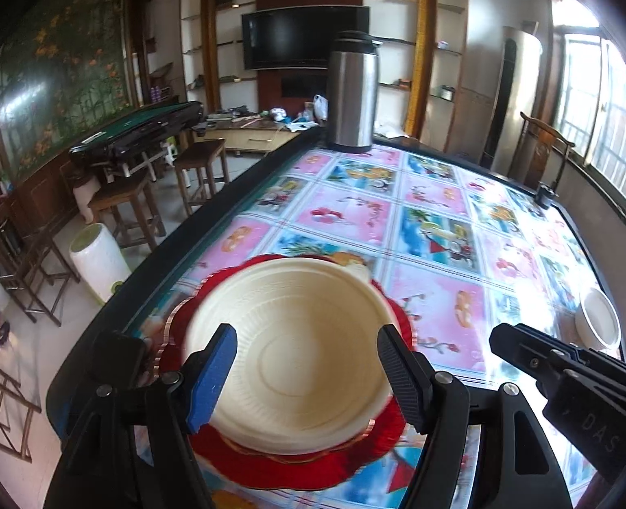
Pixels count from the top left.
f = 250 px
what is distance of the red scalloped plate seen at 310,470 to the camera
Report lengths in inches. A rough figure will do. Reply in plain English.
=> Somewhere near 5 inches.
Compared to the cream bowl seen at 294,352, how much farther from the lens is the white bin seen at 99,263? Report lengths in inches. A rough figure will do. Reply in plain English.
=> Roughly 28 inches farther from the camera.
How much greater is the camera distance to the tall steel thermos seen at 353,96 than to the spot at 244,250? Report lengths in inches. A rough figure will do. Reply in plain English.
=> Approximately 7 inches.
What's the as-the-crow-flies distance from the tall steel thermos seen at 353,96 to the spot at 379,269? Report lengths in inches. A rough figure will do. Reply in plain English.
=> Best guess: 17 inches.
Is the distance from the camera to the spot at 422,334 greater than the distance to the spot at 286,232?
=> no
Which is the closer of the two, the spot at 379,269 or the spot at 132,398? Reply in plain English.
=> Going with the spot at 132,398.
